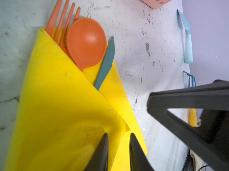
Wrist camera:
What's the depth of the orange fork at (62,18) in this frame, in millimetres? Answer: Approximately 97 millimetres.
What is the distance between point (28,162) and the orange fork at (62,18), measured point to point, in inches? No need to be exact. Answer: Roughly 5 inches in a straight line.
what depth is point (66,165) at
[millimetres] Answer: I'd estimate 80 millimetres.
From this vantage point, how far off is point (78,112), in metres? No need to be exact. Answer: 0.09 metres from the camera.
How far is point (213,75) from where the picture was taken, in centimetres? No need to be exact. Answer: Estimated at 41 centimetres.
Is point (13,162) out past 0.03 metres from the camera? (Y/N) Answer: Y
